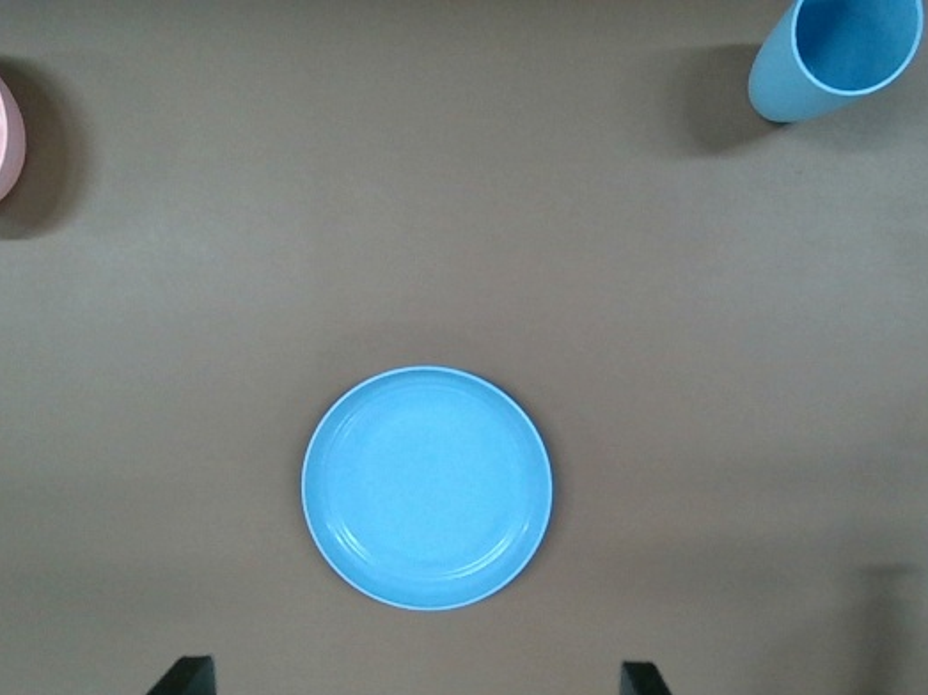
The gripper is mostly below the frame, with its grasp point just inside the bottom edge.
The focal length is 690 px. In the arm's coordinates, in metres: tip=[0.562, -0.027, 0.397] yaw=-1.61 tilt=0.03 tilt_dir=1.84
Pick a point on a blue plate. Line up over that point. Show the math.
Blue plate: at (426, 470)
Where the gripper would land: (466, 440)
Offset right in the picture ≈ -0.033 m
Offset up in the picture ≈ -0.025 m
Picture right, in the arm's axes = (cos(yaw), sin(yaw)) = (cos(-1.61), sin(-1.61)) = (-0.039, -0.999)
Picture up, in the arm's axes = (-sin(yaw), cos(yaw)) = (0.999, -0.039)
Move = offset right × picture right + offset up × picture up = -0.033 × (-0.039, -0.999) + (-0.025) × (0.999, -0.039) = (-0.024, 0.034) m
Target = tip + move = (0.562, -0.027) + (-0.024, 0.034) = (0.538, 0.007) m
Distance to move = √((-0.024)² + 0.034²) = 0.042 m
Lined up before moving (within 0.02 m)? 0.042 ≥ 0.02, so no
